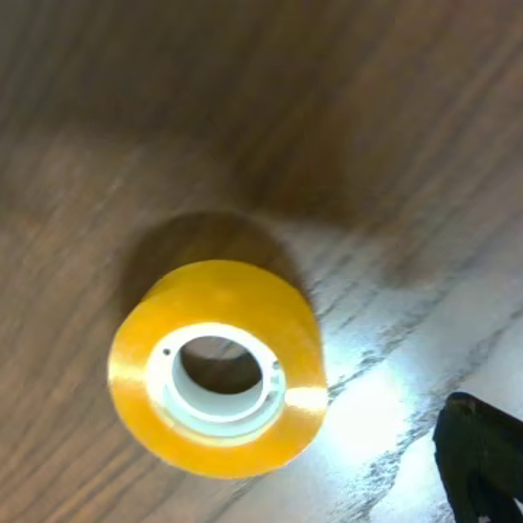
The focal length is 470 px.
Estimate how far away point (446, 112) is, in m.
0.106
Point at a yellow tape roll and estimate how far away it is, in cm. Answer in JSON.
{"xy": [224, 435], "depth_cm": 12.5}
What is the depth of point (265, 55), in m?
0.110
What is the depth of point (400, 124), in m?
0.109
